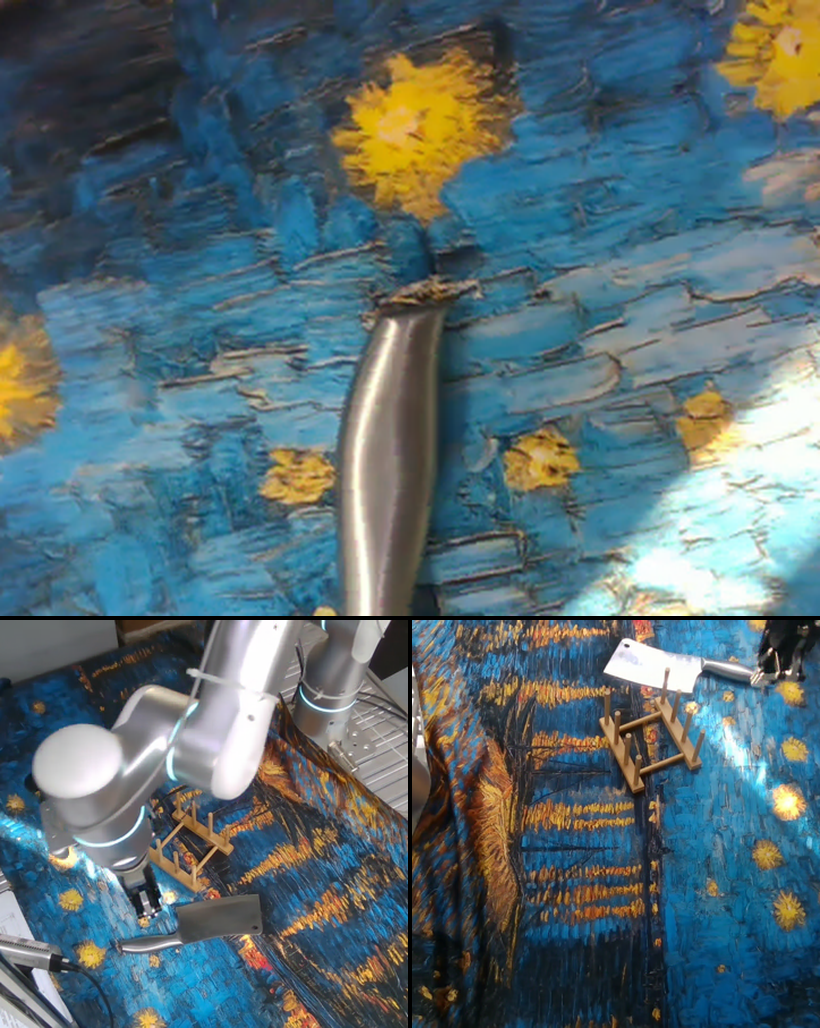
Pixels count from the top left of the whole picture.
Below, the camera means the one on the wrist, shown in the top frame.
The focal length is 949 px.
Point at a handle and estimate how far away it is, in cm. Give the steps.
Location: (391, 464)
Edge pixels: (338, 484), (434, 487)
Span in pixels = sqrt((434 - 338)**2 + (487 - 484)**2) = 96 px
True span ~ 3.0 cm
Depth = focal length * true span / span in pixels = 949 * 3.0 / 96 = 29.7 cm
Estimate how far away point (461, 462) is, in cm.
31.5
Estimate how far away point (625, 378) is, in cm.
31.0
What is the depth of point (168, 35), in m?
0.307
